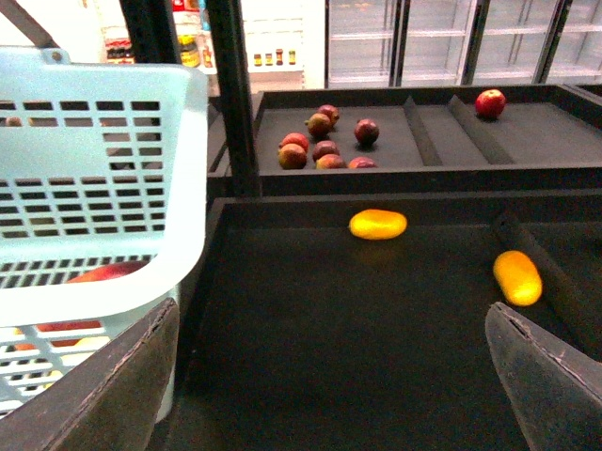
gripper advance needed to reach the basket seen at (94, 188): 28 cm.
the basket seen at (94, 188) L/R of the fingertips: Left.
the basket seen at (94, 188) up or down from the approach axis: Down.
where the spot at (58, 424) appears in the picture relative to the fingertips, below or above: Below.
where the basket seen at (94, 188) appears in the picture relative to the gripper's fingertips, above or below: Above.
